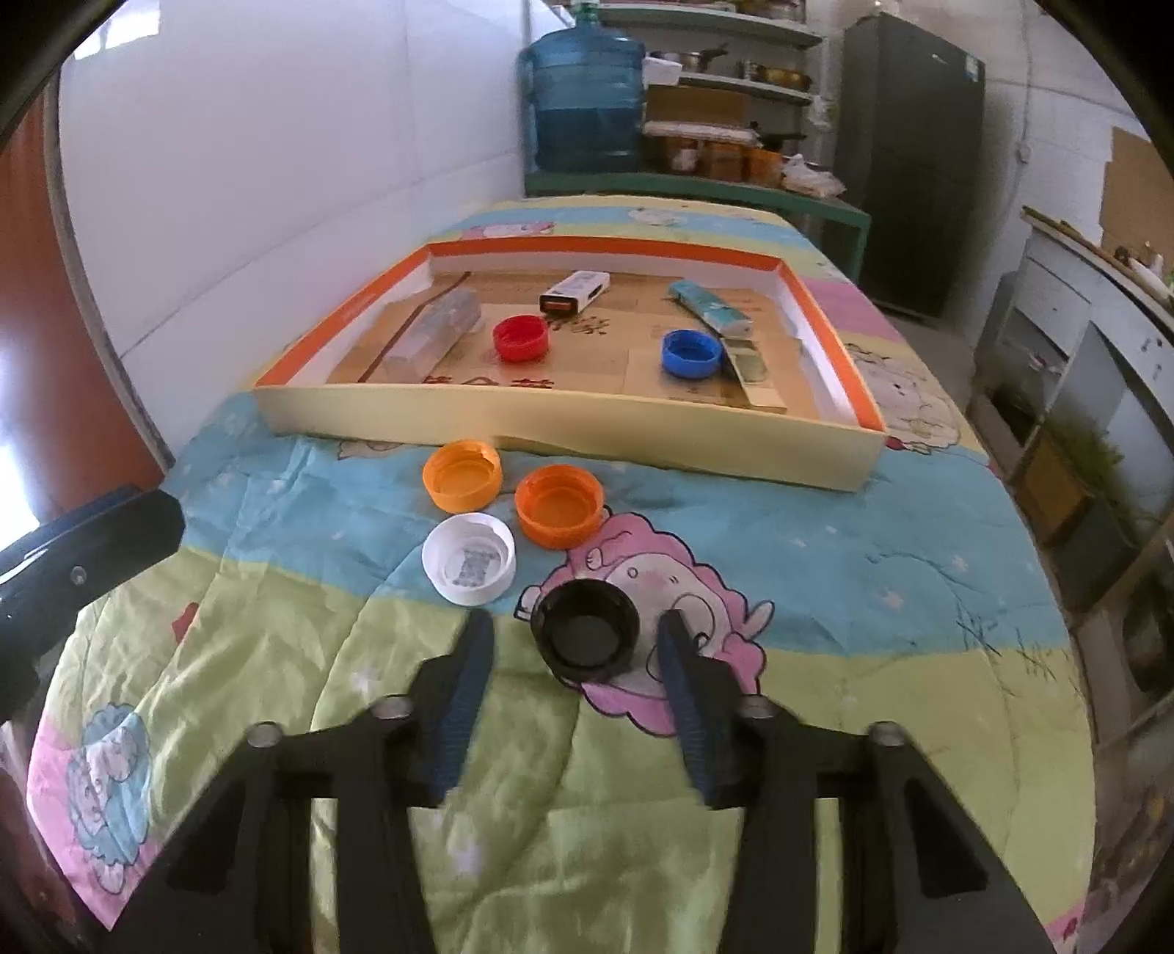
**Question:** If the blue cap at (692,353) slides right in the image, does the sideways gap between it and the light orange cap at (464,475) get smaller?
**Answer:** no

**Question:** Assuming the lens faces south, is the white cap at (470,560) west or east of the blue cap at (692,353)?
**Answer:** east

